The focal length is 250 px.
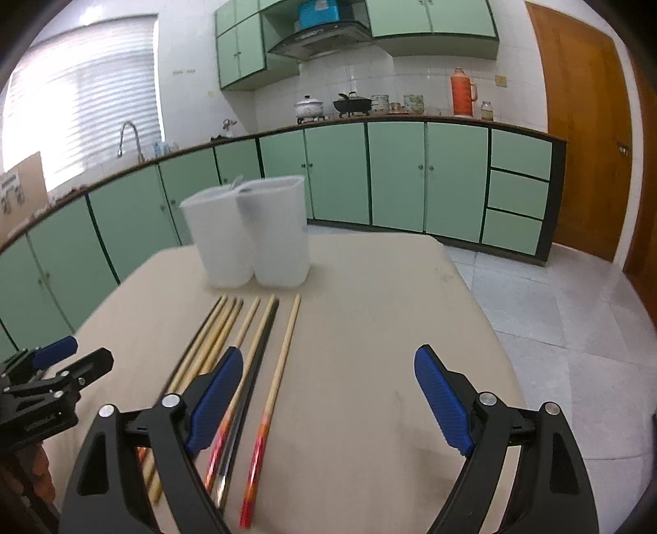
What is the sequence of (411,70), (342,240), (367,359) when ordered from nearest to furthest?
(367,359)
(342,240)
(411,70)

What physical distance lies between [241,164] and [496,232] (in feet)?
5.897

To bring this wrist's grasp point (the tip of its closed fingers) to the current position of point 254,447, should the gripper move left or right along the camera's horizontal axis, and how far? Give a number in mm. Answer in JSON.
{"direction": "left", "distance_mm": 50}

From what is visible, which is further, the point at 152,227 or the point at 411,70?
the point at 411,70

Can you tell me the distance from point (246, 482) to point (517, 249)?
5.239ft

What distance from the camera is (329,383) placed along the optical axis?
0.182 meters

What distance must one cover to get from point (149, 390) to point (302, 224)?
23.6cm

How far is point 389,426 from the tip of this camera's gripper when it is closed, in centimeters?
7.4

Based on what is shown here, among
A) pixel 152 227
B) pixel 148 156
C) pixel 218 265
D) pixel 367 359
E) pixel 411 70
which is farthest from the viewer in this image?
pixel 148 156

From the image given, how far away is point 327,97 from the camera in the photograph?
176.7 centimetres

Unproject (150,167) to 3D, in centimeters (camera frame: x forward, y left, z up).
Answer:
(107.2, 102.3, 64.3)

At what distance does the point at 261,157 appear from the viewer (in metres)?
1.811

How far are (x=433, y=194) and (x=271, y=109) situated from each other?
1.875m

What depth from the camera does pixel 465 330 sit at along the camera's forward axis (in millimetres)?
208

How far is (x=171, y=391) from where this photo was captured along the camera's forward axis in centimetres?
17.3

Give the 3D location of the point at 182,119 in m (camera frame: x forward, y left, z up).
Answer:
(1.542, 1.241, 1.354)

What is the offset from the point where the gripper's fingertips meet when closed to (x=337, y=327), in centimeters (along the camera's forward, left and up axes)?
(10.6, -0.7, -0.8)

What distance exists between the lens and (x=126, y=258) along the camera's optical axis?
1.102 metres

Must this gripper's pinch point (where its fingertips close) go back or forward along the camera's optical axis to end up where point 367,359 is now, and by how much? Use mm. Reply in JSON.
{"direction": "forward", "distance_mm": 69}

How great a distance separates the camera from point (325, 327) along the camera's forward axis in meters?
0.236

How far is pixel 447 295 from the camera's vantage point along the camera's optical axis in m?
0.254

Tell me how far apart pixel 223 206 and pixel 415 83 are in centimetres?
192.7

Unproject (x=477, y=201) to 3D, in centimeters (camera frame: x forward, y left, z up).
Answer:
(118.5, -82.9, 43.3)

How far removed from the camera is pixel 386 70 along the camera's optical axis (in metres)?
1.409

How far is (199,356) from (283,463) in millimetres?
131

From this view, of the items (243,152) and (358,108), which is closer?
(358,108)

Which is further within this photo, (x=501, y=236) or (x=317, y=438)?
(x=501, y=236)
